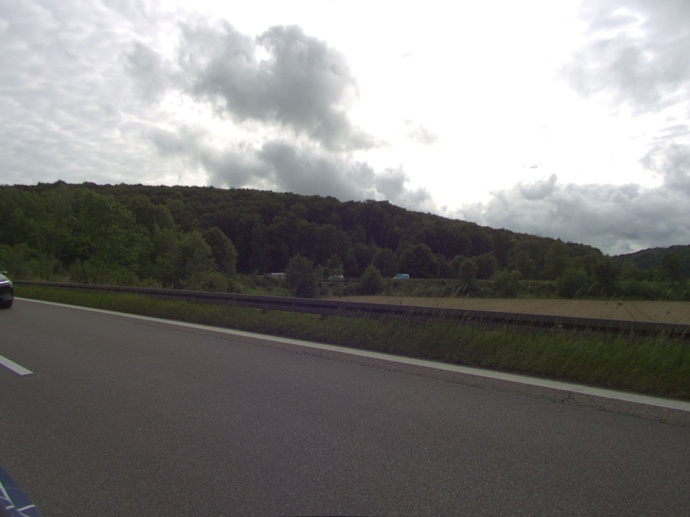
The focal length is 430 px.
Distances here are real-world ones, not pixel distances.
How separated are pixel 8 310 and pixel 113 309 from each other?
11.8 feet

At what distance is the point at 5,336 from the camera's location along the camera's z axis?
341 inches

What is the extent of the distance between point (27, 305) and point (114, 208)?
63.7 metres

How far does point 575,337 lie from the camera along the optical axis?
562 cm

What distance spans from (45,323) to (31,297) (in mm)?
10878

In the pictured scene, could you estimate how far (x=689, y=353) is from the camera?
4.88 m

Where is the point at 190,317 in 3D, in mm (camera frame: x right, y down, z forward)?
(-3965, 1469, 10905)

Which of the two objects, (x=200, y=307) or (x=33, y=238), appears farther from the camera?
(x=33, y=238)

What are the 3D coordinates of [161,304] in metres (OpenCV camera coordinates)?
(-5.24, 1.29, 12.08)

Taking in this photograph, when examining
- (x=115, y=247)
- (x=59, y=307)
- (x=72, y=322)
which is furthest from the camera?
(x=115, y=247)

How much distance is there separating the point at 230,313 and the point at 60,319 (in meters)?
5.11

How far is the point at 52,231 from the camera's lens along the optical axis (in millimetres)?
77003

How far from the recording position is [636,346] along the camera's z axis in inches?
206

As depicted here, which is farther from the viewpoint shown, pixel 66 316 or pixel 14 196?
pixel 14 196

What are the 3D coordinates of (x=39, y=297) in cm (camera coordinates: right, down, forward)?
(-1341, 168, 1845)

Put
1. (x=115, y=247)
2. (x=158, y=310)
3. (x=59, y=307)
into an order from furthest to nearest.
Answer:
(x=115, y=247) → (x=59, y=307) → (x=158, y=310)

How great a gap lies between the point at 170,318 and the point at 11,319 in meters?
4.44

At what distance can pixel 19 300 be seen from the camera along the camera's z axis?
18.4m

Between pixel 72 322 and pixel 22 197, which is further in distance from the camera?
pixel 22 197

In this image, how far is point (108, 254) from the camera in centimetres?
7297

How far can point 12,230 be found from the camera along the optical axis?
70.0 meters

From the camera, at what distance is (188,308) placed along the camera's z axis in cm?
1123

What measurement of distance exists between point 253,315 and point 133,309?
208 inches
